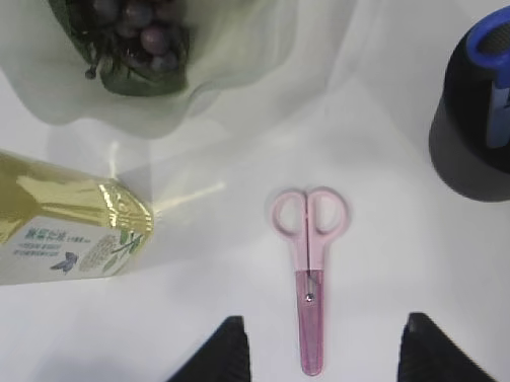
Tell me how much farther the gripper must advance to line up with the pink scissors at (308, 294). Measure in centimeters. 18.2
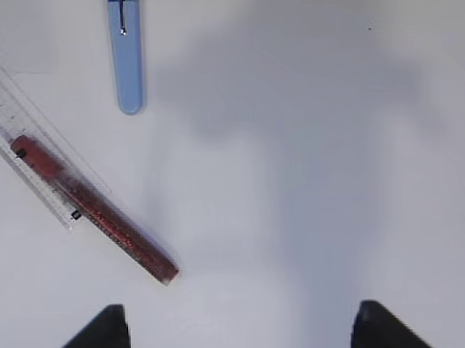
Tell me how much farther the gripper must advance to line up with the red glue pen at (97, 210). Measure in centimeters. 19.5
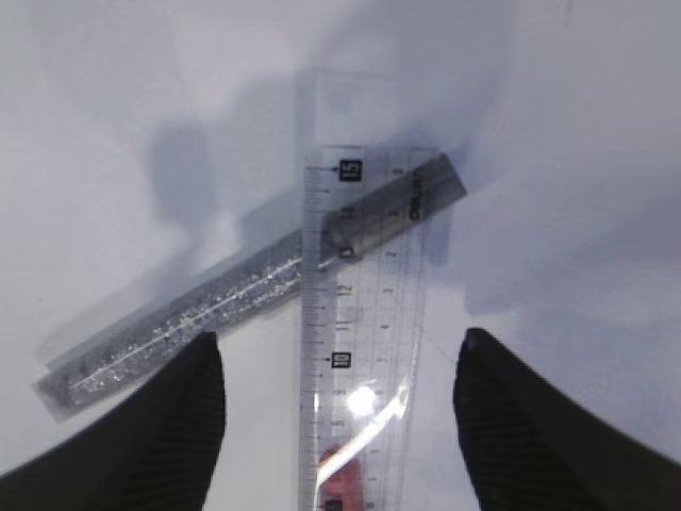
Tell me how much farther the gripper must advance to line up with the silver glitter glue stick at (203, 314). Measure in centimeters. 2.0
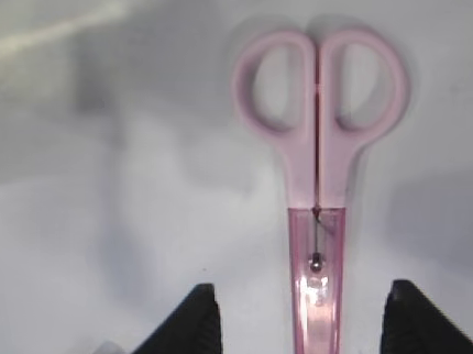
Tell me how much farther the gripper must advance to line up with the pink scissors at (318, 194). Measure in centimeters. 5.6
